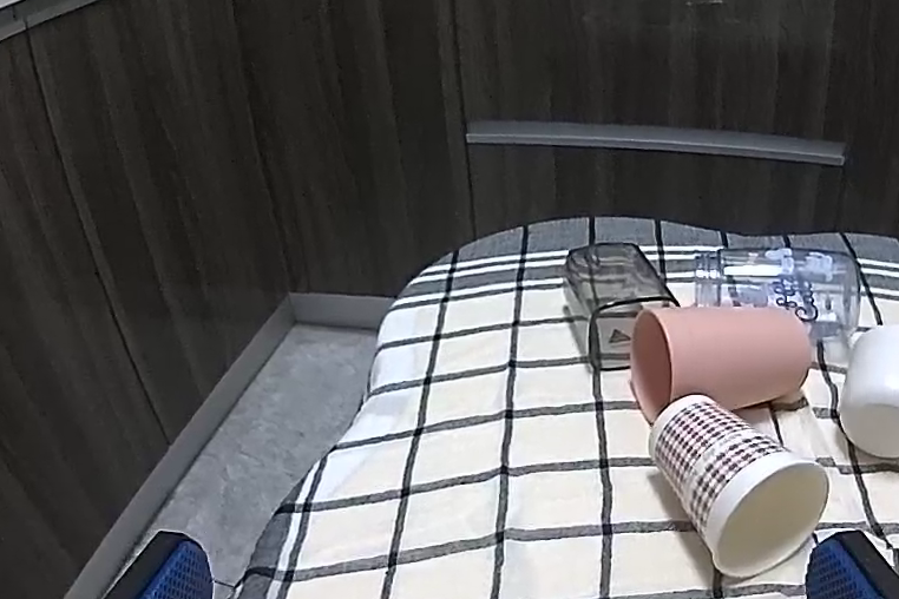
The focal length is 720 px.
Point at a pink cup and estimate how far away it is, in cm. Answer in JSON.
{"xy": [742, 359], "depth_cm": 43.1}
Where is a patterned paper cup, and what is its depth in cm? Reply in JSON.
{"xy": [755, 498], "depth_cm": 32.8}
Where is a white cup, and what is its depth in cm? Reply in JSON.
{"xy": [893, 380], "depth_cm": 39.1}
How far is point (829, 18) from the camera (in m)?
0.872
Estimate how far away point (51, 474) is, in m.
0.770
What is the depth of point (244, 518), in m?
1.036
